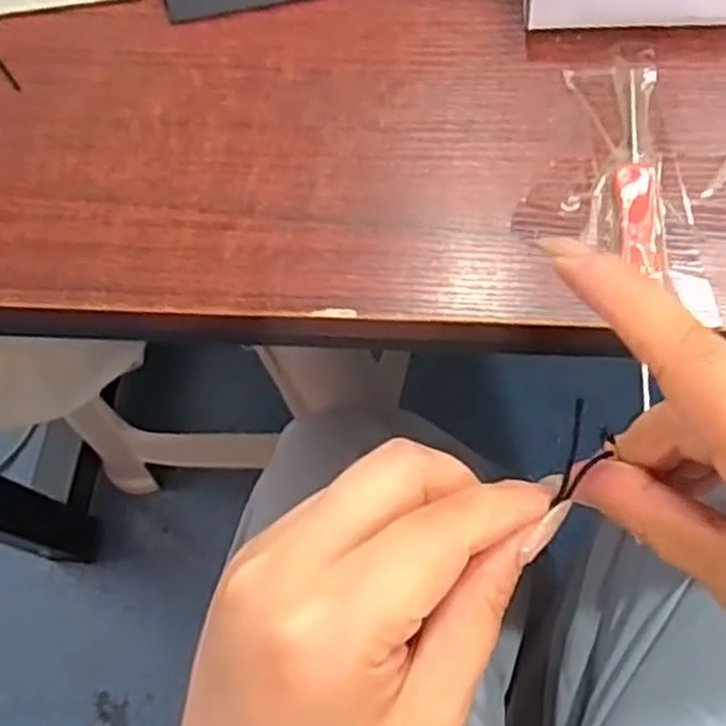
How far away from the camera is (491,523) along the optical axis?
181 millimetres

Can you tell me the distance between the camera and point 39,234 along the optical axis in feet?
1.040

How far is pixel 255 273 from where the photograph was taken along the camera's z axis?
0.295 metres

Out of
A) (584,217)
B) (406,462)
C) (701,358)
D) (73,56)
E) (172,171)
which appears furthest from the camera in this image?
(73,56)

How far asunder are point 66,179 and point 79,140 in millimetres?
18

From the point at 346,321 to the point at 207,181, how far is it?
0.276 ft

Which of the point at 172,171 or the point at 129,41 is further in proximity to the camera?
the point at 129,41

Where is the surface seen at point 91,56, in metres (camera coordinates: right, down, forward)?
(-0.113, -0.131, 0.354)

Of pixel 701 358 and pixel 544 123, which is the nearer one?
pixel 701 358

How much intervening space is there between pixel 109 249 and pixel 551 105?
17.9 cm

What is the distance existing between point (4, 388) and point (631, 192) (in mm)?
547

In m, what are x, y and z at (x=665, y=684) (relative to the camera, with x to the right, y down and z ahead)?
(0.163, 0.172, 0.416)

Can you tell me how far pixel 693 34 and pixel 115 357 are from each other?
0.544 metres

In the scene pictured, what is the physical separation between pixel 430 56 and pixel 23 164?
0.168m

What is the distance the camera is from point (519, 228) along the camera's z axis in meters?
0.287

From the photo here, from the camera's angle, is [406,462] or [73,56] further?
[73,56]

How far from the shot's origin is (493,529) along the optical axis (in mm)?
181

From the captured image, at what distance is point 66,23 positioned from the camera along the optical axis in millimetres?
364

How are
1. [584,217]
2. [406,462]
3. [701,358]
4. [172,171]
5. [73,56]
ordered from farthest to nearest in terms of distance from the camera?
[73,56], [172,171], [584,217], [406,462], [701,358]

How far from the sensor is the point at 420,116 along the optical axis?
316 millimetres

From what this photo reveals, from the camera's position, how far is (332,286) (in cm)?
28.8

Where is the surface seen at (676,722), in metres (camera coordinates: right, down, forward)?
(0.161, 0.184, 0.398)

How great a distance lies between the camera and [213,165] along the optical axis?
32.1 cm
